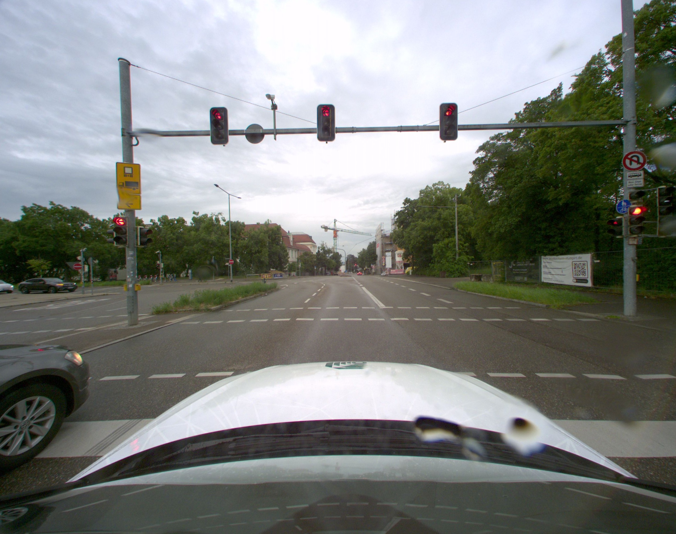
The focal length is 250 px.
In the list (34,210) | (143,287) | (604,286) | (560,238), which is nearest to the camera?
(604,286)

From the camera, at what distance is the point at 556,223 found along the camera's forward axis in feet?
51.8

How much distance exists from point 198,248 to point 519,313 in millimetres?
52308

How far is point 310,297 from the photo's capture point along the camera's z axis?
43.5 ft

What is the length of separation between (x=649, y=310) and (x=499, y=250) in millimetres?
11804

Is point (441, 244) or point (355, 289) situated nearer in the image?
point (355, 289)

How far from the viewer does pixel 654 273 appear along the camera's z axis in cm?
1090

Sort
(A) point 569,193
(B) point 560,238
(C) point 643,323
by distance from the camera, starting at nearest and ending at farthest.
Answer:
(C) point 643,323, (A) point 569,193, (B) point 560,238

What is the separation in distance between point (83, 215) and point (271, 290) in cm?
4919

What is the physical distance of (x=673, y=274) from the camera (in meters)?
10.0

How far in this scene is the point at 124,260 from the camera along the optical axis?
5108 centimetres

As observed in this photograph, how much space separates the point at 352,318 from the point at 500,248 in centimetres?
1579

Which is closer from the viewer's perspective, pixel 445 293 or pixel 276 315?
pixel 276 315

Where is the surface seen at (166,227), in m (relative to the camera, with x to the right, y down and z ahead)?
(-35.32, -7.47, 50.58)

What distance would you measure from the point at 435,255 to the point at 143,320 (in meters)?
35.3

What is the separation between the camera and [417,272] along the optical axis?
46.6 meters

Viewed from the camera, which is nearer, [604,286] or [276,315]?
[276,315]

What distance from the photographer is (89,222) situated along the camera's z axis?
48.5 m

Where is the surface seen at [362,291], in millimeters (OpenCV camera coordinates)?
(1262, 1647, 16186)

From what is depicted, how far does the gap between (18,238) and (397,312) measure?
6361 cm

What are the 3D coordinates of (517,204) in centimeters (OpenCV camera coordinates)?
(1218, -417, 1760)

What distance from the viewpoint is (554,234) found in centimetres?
1622

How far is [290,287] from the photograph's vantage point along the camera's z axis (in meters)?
21.6
